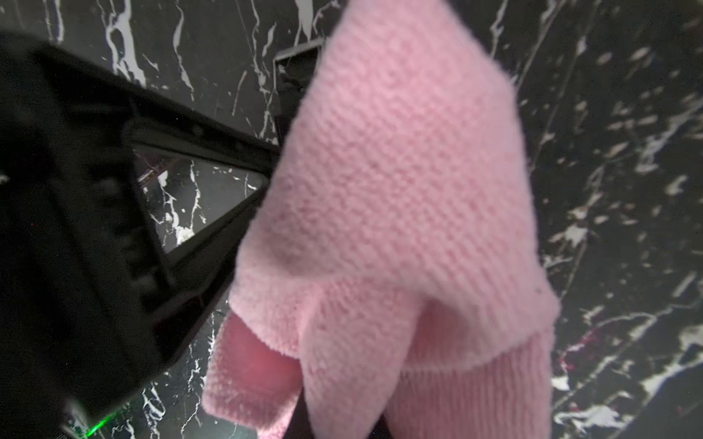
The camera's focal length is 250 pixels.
what is distance of point column 580, row 56 to the camera
[A] 1.7 cm
[B] 3.6 cm
[C] 7.5 cm

C

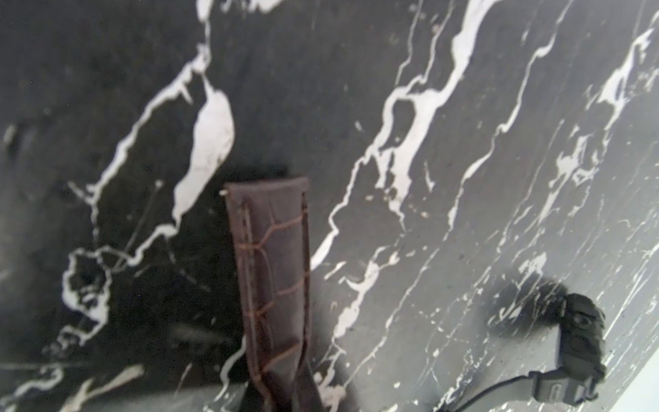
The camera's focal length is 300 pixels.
what is distance of point column 470, row 196 to the camera
[A] 12.0 cm
[B] 25.2 cm

A

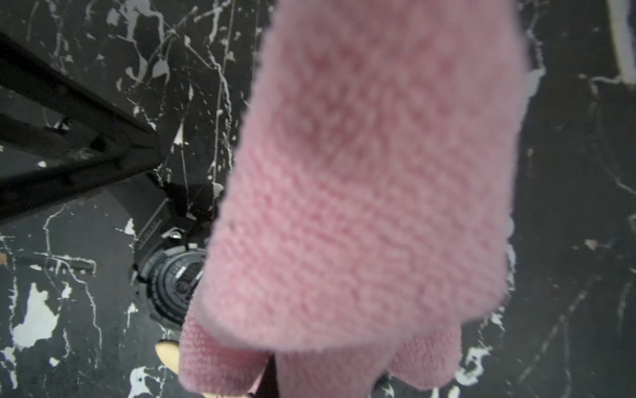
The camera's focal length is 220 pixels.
what is distance of the black watch seen at column 172, row 276 to the camera
[A] 10.4 cm
[B] 79.7 cm
[C] 20.5 cm
[D] 40.4 cm

A

